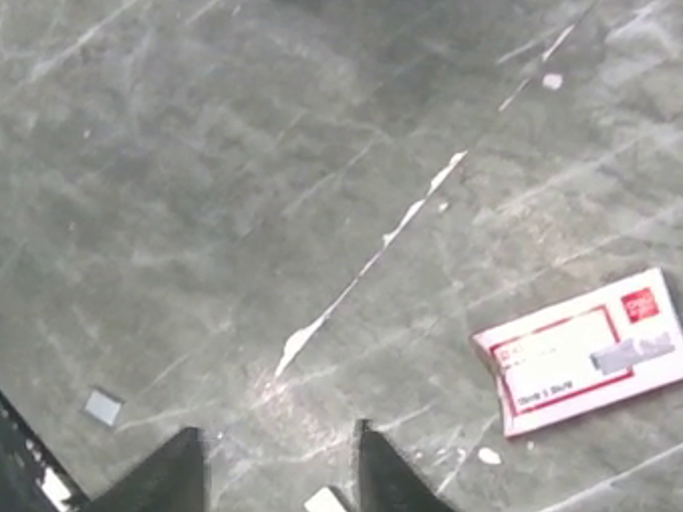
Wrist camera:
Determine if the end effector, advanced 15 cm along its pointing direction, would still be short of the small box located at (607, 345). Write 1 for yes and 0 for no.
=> 0
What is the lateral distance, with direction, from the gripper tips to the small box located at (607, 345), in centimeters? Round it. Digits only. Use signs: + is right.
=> 11
